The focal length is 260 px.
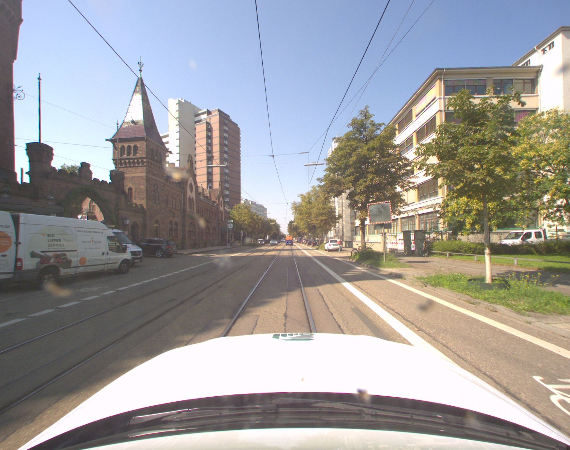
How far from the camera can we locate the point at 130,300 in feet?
22.0

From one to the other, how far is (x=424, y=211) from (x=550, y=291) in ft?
104

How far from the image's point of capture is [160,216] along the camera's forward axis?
29.3 metres

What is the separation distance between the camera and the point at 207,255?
2699 cm

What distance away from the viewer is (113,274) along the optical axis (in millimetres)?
12767

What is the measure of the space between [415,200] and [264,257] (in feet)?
87.1

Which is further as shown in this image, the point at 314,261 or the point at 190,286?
the point at 314,261

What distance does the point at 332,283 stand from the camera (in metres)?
8.44

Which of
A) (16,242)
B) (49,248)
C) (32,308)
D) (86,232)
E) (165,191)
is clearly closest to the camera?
(32,308)

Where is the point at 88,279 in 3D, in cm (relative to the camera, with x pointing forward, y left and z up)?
(1124, 853, -235)

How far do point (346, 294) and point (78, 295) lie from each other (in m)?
7.94

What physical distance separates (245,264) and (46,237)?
30.5ft

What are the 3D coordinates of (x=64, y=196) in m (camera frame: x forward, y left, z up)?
(18.84, 15.80, 1.98)

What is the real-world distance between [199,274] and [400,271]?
358 inches

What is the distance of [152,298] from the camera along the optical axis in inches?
275

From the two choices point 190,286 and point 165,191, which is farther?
point 165,191

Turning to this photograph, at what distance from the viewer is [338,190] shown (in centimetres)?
1721

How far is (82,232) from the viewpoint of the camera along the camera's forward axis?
10613 mm

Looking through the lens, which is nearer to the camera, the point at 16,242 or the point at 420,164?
the point at 420,164

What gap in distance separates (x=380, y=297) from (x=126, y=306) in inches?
244

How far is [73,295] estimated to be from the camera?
7.76 metres

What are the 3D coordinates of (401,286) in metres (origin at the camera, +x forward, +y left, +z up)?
(7.79, -3.60, -1.90)

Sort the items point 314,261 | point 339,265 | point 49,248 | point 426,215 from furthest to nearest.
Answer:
point 426,215 → point 314,261 → point 339,265 → point 49,248
